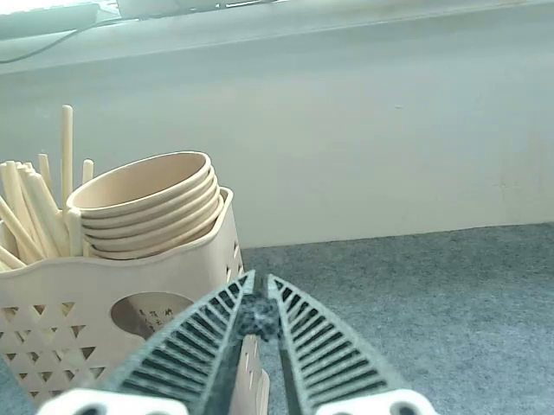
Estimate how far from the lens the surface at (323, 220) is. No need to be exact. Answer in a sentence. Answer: The depth is 48 cm.
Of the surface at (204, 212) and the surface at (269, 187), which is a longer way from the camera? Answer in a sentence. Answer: The surface at (269, 187) sits farther back.
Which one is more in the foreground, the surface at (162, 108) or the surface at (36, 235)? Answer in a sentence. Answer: The nearer one is the surface at (36, 235).
